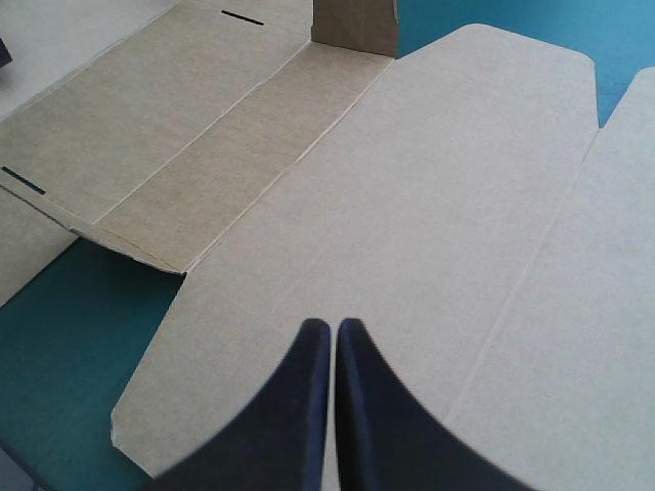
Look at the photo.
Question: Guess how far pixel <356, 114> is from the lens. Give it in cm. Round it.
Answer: 43 cm

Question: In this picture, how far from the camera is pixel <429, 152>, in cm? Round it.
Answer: 40 cm

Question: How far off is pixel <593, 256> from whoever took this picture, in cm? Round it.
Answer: 33 cm

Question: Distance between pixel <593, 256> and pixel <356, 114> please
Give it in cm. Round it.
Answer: 21 cm

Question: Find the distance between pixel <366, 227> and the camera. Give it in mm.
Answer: 356 mm

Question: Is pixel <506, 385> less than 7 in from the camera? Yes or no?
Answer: no

